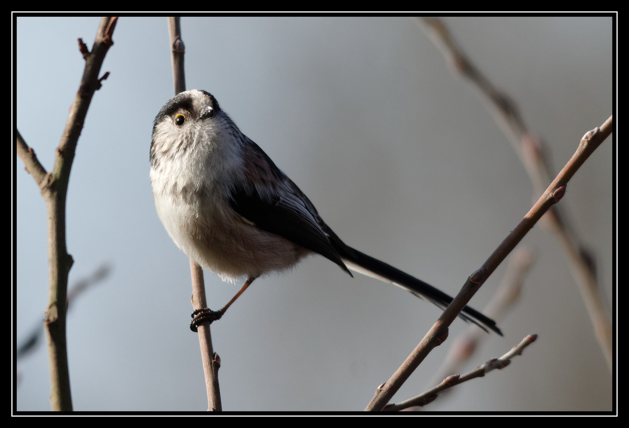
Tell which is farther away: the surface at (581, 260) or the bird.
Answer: the bird
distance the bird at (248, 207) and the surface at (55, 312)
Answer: 3.6 inches
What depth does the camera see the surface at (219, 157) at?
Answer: 8.2 inches
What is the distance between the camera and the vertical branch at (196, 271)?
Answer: 8.2 inches
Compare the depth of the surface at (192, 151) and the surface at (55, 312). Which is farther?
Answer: the surface at (192, 151)
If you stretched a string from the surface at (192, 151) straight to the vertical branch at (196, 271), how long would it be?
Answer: 1.5 inches
